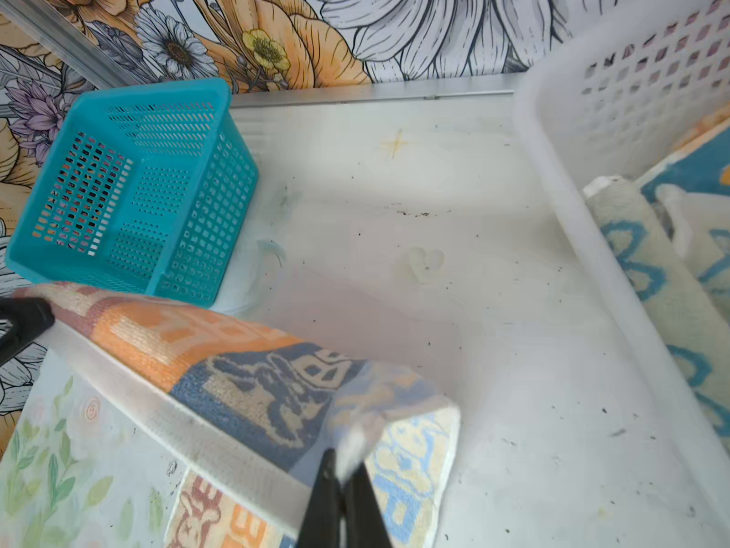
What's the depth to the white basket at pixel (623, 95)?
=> 8.9in
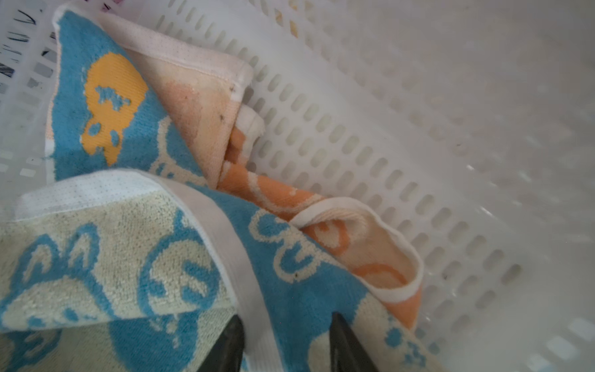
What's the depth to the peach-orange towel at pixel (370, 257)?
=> 4.6in
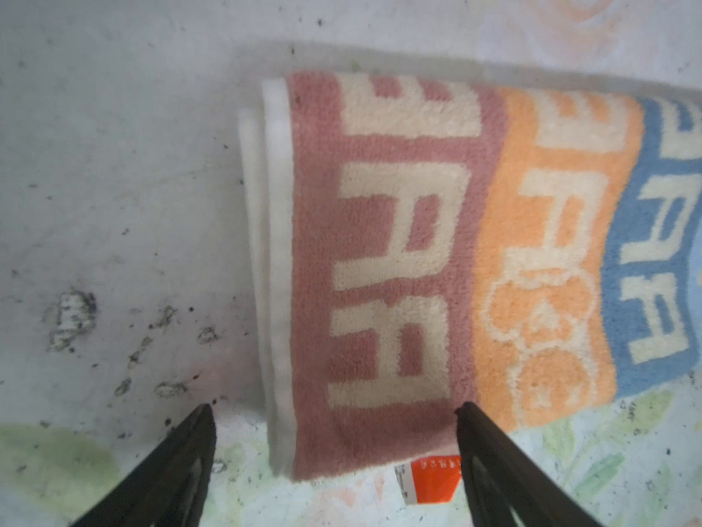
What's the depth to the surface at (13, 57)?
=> 2.6in
